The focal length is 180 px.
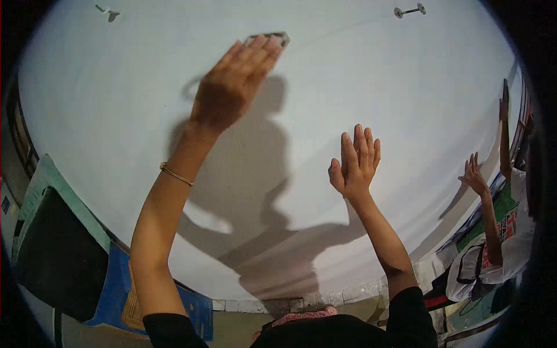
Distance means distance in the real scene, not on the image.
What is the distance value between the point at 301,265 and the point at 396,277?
0.47 m

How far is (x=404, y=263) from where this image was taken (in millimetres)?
276

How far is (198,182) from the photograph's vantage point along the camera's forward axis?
1.132ft

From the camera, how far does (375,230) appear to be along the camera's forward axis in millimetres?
316

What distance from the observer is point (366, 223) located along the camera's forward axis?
33.1 centimetres

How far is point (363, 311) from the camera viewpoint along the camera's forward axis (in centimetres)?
94.8

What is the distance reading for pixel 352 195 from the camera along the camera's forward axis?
330 millimetres

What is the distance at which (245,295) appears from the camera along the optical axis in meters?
1.15

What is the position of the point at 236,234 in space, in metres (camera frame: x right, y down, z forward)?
(-0.092, 0.168, 0.486)

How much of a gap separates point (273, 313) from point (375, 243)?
49.82 inches

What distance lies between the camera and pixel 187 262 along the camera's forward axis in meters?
1.05

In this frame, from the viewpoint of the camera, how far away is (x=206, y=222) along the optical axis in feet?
1.41

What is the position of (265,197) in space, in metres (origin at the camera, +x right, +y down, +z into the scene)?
(-0.007, 0.046, 0.377)

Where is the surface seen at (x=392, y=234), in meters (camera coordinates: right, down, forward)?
(0.268, 0.128, 0.304)

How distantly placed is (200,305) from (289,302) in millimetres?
678
